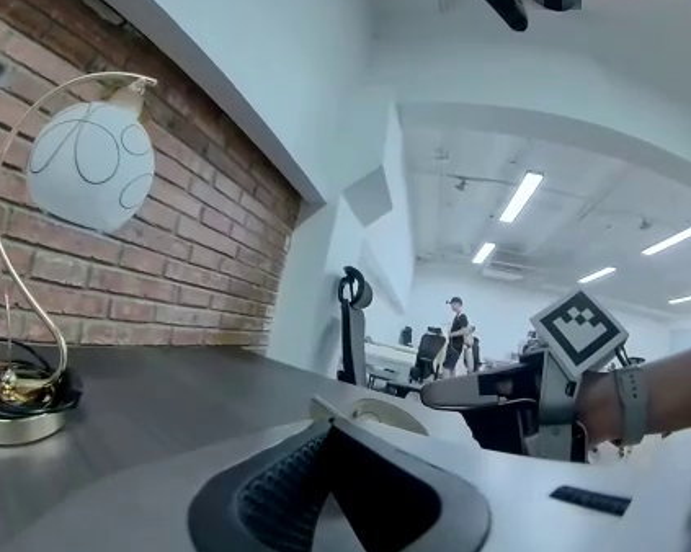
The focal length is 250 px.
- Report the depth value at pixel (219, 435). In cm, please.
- Pixel (219, 435) sits about 25.9 centimeters away.
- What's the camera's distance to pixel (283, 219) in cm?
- Looks like 102.5 centimeters.
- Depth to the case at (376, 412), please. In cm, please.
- The case at (376, 412) sits about 35.3 centimeters away.
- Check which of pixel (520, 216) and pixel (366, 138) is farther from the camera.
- pixel (520, 216)
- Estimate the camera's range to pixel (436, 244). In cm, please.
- I'd estimate 528.3 centimeters.
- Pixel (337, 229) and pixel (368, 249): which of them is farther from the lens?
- The farther one is pixel (368, 249).
